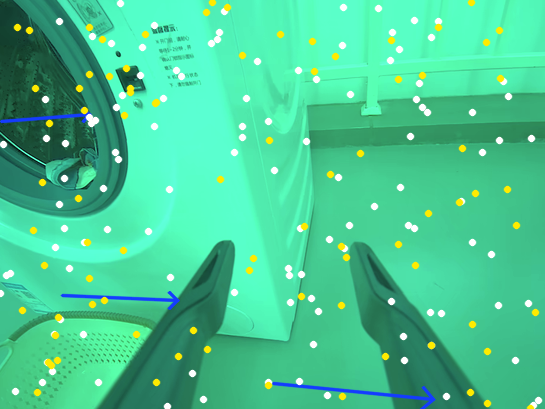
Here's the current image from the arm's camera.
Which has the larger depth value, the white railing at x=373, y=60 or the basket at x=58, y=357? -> the white railing
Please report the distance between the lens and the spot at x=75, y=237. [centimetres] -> 42.8 cm
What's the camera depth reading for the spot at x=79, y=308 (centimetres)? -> 54.4 cm
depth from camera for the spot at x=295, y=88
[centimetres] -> 51.1 cm
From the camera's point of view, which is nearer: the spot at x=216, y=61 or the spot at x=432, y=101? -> the spot at x=216, y=61
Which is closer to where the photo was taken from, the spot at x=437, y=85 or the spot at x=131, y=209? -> the spot at x=131, y=209
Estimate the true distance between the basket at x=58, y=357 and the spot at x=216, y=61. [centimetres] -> 55.5 cm
